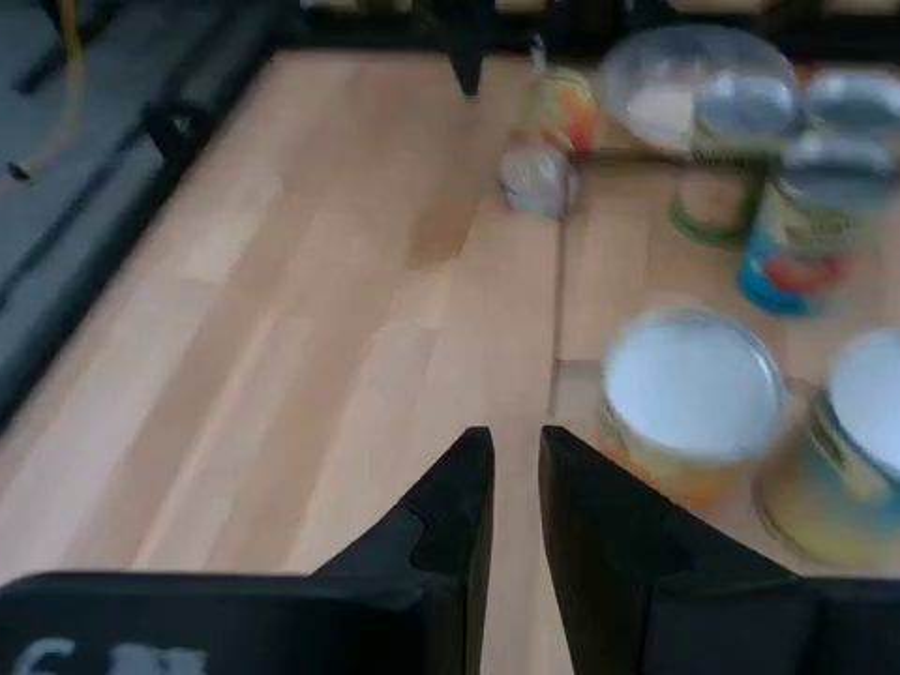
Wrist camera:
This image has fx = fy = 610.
Q1. Distance the end effector must still advance to draw even with the silver-topped can at (747, 105) in centimeters? No need to be exact. Say it as you would aloud.
A1. Thirty-four centimetres

Q2. From the fingertips, how far forward (along the gripper axis) is the silver lid at (859, 104) in centimeters? No need to be exact. Say it as you would aloud.
A2. Thirty-three centimetres

Q3. sideways + vertical offset from gripper axis to the silver-topped can at (747, 105)
In centimeters, please. No need to be exact. Say it as you would aloud.
A3. Right nineteen centimetres; up seven centimetres

Q4. In the wrist camera image, what side-to-side and up-down translation aligns the tool tip with the silver lid at (859, 104) in centimeters? No need to be exact. Say it as you would aloud.
A4. Right twenty-five centimetres; up seven centimetres

